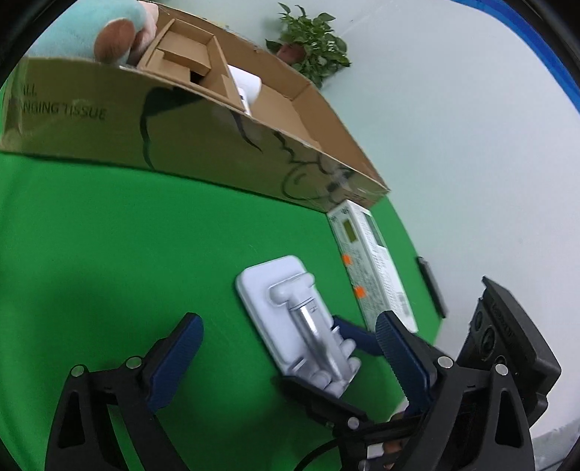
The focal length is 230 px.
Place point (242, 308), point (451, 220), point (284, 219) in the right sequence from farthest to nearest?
point (451, 220), point (284, 219), point (242, 308)

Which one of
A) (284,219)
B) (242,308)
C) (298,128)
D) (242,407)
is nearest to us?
(242,407)

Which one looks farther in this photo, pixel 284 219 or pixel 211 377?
pixel 284 219

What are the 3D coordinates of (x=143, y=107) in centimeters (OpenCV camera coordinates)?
(-8.3, -7.5, 9.5)

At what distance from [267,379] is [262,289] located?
0.199 ft

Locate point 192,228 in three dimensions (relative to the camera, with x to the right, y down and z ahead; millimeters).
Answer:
(-68, -5, 148)

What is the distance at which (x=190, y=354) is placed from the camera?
87 mm

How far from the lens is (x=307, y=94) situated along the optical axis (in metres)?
0.45

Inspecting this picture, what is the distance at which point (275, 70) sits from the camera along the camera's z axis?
40.1 cm

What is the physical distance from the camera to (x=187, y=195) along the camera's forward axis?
0.525ft

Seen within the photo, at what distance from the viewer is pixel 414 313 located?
369mm

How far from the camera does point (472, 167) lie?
521 millimetres

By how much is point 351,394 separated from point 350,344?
0.180 ft

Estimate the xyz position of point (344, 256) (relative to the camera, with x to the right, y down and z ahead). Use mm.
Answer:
(66, 25, 270)

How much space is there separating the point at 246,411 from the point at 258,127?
0.18 metres

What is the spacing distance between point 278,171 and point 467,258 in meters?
0.65

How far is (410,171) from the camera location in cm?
67.3

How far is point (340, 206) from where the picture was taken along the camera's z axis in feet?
0.94

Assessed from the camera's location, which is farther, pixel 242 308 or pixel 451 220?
pixel 451 220

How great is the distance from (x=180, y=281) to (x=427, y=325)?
1.596ft

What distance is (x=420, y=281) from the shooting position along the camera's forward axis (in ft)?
1.65

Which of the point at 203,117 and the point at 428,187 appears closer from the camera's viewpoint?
the point at 203,117

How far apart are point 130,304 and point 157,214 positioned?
0.06 meters
